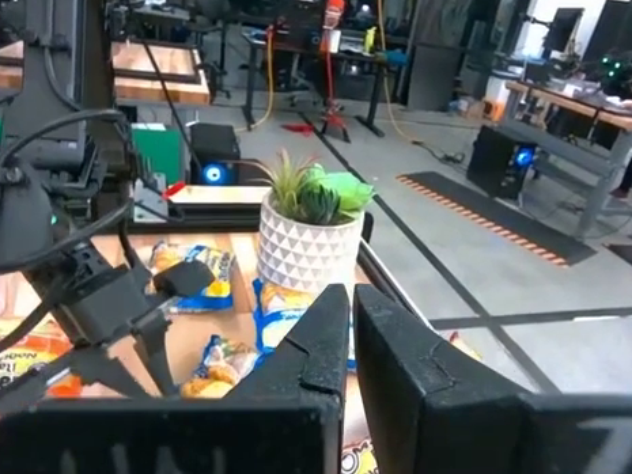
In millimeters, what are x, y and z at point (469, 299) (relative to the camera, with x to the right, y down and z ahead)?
(761, 309, 2198)

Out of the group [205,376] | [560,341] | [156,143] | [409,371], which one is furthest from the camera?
[560,341]

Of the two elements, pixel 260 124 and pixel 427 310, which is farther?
pixel 260 124

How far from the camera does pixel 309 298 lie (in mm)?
532

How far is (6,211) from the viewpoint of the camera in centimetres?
28.1

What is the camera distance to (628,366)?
1913 millimetres

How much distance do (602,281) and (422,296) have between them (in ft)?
3.953

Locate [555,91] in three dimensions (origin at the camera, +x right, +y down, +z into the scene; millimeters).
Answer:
(1713, -1042, 3146)

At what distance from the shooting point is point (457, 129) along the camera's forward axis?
516.7 cm

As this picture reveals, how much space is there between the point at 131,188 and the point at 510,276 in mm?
2265

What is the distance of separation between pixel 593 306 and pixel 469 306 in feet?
2.369

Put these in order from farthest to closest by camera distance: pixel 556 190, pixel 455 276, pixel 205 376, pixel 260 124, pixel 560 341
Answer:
pixel 260 124 > pixel 556 190 > pixel 455 276 > pixel 560 341 > pixel 205 376

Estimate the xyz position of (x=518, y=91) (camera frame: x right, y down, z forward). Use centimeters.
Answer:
(164.1, -117.9, 356.7)

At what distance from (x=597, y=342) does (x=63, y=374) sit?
229.0 centimetres

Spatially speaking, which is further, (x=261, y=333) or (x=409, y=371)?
(x=261, y=333)

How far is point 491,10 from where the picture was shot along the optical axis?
512.4 cm

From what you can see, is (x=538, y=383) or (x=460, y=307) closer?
(x=538, y=383)

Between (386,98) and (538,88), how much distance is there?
220.0 cm

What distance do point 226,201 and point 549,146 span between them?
317.5cm

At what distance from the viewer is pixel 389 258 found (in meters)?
2.457

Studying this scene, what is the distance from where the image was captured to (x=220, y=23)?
4317 millimetres

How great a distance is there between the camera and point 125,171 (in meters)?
0.626

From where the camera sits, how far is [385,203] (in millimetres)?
3136
